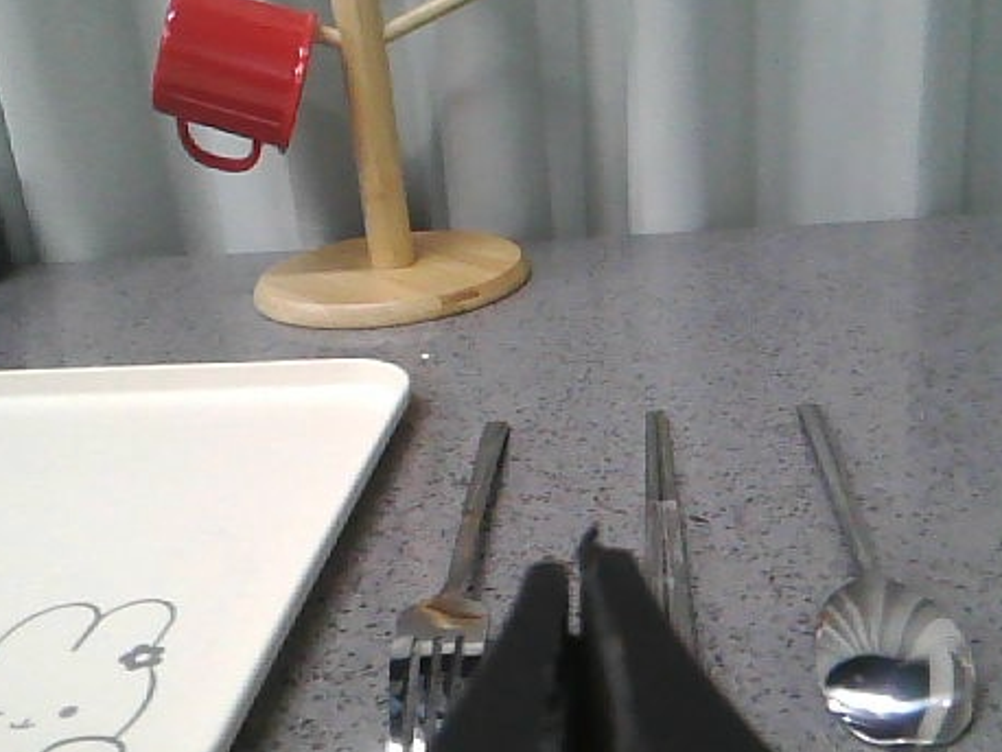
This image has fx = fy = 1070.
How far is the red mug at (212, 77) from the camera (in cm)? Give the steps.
Actual size: about 6.7 cm
Edges: (156, 64), (298, 98)
Apparent size = sqrt((298 - 156)^2 + (98 - 64)^2) = 146 px
Depth = focal length * actual size / apparent size = 1070 * 6.7 / 146 = 49.1 cm
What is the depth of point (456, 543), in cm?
33.4
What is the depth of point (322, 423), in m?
0.427
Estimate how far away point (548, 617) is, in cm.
9.7
